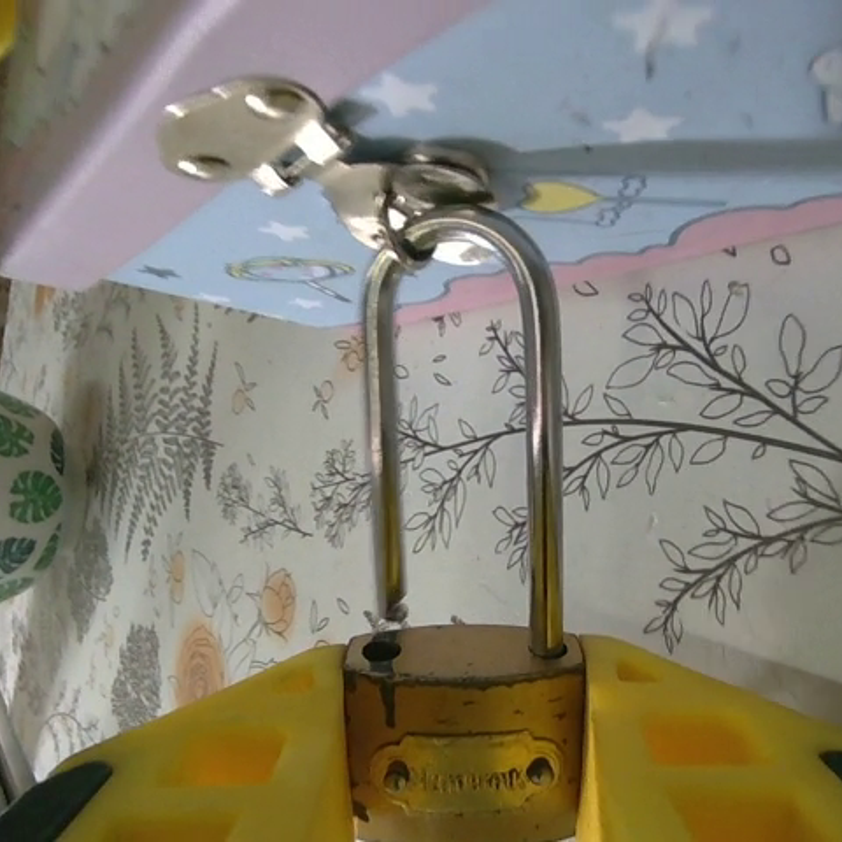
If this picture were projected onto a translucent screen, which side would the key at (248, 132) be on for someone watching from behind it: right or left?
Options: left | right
right
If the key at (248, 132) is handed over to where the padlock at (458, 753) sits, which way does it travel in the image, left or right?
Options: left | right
right
